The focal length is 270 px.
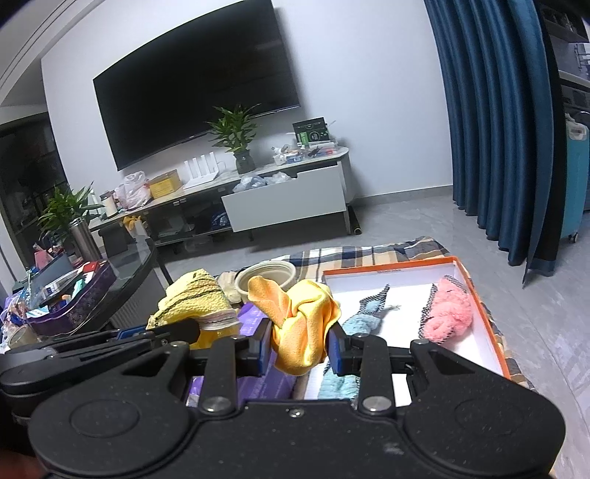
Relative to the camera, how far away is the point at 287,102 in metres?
1.434

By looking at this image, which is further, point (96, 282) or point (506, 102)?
point (506, 102)

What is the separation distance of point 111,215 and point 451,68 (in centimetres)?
236.5

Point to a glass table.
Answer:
[122, 268]

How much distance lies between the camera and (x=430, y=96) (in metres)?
1.338

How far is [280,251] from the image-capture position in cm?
154.3

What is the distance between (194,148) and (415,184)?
1513 millimetres

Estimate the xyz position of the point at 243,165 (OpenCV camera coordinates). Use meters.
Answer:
(-0.302, -0.533, 1.480)

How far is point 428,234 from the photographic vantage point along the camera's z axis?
4.339 feet

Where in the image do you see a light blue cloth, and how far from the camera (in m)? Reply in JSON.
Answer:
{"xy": [368, 309], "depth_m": 0.380}

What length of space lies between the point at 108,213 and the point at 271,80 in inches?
55.87

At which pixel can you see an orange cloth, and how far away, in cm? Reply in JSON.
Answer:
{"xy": [298, 316], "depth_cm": 11.7}

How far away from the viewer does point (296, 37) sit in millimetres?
1260

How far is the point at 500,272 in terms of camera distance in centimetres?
92.4

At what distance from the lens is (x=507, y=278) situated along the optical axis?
2.877 ft

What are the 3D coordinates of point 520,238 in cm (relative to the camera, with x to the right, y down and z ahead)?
(92.8, -8.4, 85.4)

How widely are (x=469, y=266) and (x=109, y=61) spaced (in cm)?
270.5

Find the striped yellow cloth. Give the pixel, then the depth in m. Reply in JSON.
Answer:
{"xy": [192, 301], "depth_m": 0.172}

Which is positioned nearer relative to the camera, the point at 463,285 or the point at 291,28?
the point at 463,285

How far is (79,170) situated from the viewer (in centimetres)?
177.2

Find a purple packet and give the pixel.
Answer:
(254, 324)

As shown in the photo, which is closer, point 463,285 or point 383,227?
point 463,285

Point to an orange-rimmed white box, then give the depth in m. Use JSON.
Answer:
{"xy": [405, 294], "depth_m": 0.420}
